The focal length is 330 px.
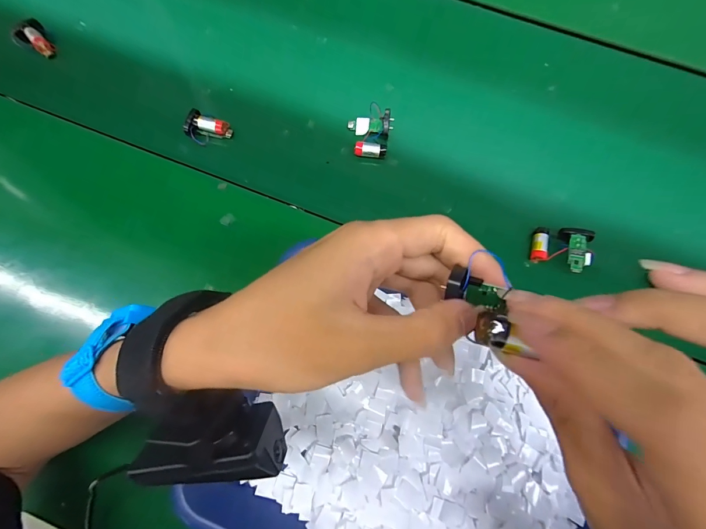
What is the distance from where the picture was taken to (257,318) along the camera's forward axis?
0.433 feet

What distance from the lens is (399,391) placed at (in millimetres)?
295

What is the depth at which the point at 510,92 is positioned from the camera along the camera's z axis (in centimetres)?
47.0

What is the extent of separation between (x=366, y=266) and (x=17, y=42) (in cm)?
59.4

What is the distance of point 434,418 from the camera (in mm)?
283

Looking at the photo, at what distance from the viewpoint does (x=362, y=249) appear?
0.133 metres

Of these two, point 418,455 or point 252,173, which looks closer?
point 418,455

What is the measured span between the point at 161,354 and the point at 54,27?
56.3cm

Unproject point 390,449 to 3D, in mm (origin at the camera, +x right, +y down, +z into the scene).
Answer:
(31, 155, 281)

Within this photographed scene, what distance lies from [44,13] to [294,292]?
0.620 metres

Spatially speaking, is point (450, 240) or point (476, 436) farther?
point (476, 436)

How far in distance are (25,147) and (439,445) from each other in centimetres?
64.2

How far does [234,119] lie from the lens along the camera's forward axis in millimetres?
416

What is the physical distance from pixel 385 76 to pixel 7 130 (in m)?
0.512

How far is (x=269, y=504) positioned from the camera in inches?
10.85

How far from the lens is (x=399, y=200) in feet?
1.366

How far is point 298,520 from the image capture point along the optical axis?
271mm

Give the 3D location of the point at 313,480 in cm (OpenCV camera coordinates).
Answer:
(-3.3, 17.9, 27.8)

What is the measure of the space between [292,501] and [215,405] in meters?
0.172

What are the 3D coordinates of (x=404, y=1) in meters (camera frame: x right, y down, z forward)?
(0.080, -0.406, 0.514)

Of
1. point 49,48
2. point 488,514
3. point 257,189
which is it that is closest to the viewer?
point 488,514

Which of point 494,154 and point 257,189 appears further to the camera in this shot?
point 494,154

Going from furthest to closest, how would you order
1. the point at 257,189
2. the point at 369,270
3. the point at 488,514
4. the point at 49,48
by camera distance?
1. the point at 49,48
2. the point at 257,189
3. the point at 488,514
4. the point at 369,270
